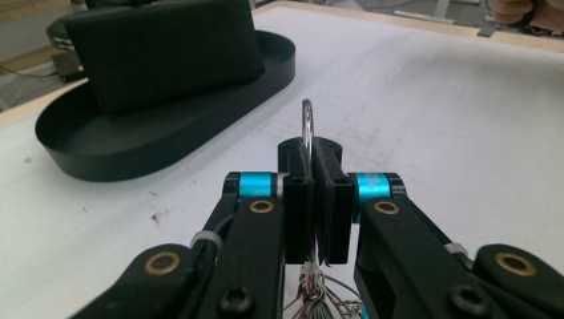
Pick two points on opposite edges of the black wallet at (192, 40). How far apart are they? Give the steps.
True size ≈ 18.4 cm
Edges: (84, 67), (254, 26)
Apparent size = √((254 - 84)² + (67 - 26)²) = 175 px
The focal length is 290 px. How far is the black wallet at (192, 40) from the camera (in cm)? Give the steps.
Distance = focal length · true size / apparent size = 290 · 18.4 / 175 = 30.5 cm
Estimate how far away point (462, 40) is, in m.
0.43
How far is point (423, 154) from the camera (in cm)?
24.9
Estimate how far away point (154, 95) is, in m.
0.32
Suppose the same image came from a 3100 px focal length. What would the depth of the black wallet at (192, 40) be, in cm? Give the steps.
Distance = focal length · true size / apparent size = 3100 · 18.4 / 175 = 325.9 cm
